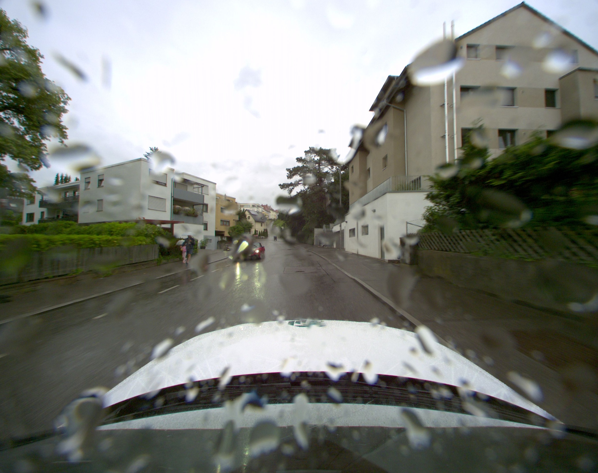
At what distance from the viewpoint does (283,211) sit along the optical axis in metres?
66.7

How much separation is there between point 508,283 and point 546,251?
97 centimetres

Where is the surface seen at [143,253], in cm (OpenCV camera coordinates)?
(-778, 88, 1091)

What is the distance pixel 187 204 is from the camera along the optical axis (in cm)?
2956

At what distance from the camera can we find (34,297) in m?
5.95

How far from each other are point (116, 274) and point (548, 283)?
42.1ft

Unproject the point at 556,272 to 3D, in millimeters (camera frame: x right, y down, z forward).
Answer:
(4159, 604, 3675)

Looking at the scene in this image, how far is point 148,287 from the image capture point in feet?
36.6

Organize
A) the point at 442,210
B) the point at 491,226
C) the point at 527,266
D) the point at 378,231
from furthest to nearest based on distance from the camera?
the point at 378,231
the point at 442,210
the point at 491,226
the point at 527,266

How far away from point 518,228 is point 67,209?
158 feet

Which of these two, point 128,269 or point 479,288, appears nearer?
point 479,288

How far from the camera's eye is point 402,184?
1514cm

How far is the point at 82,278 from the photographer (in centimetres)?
770

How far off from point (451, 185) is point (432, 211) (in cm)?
157

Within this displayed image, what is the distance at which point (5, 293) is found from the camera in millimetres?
5558

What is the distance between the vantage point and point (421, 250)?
771 cm

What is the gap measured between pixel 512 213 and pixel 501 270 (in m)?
1.19

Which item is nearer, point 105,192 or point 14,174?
point 14,174

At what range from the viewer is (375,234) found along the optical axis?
13.9 m

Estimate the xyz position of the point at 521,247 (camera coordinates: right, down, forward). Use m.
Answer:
(4.19, 0.24, 4.28)

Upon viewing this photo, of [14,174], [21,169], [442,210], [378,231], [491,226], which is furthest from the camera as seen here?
[14,174]

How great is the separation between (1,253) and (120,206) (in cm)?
2118

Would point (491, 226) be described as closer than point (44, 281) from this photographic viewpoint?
Yes
